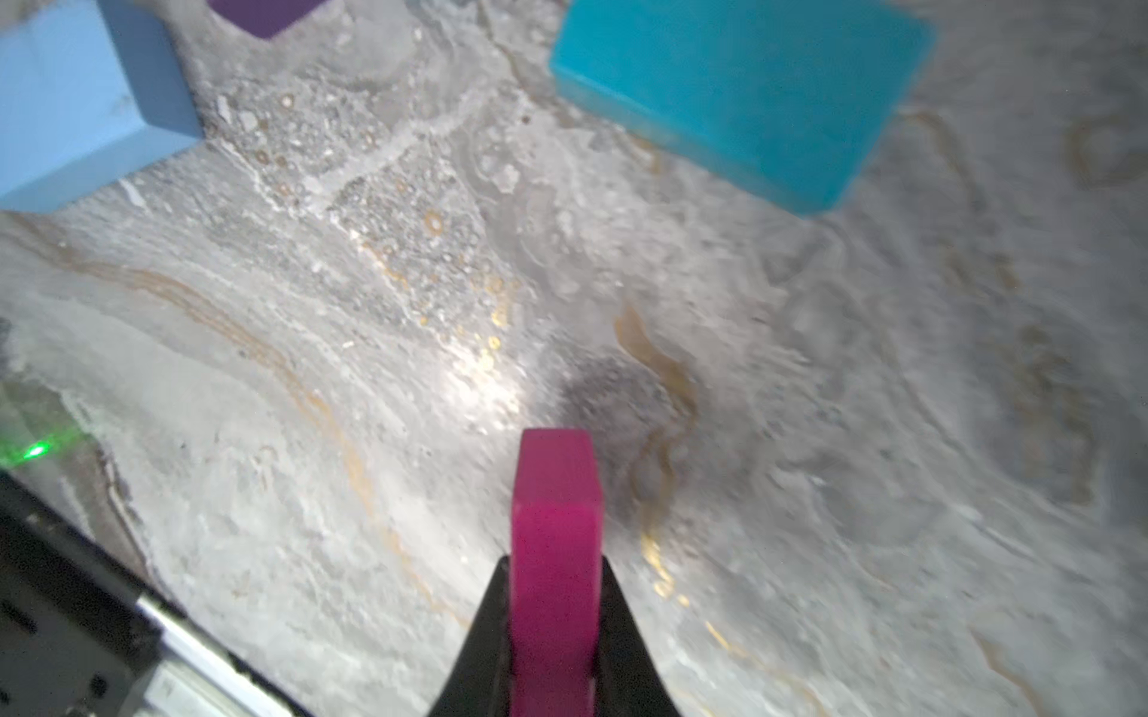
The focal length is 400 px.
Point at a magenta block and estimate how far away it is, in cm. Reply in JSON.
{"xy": [556, 511], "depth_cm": 6.7}
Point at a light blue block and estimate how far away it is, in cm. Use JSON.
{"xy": [97, 110], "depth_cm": 9.3}
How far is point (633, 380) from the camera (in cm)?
10.1
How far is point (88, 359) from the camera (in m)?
0.126
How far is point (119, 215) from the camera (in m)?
0.115
